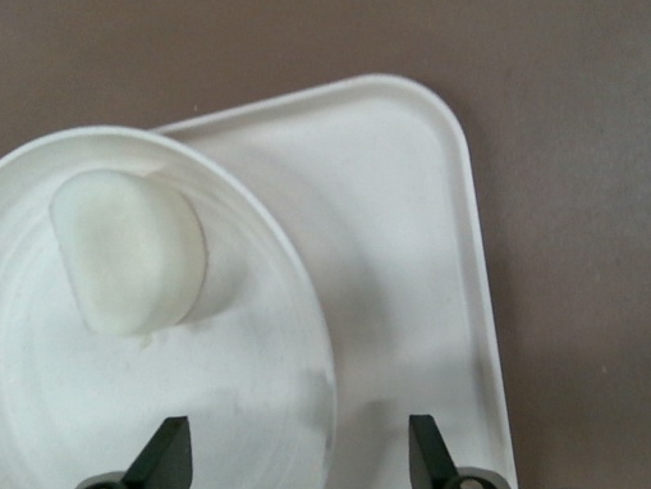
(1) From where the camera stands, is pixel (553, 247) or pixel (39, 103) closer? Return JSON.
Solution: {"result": "pixel (553, 247)"}
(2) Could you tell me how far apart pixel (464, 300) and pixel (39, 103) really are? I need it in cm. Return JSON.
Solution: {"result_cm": 21.7}
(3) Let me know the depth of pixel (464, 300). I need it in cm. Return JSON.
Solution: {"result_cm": 18.0}
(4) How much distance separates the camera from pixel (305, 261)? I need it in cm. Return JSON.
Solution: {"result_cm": 19.6}
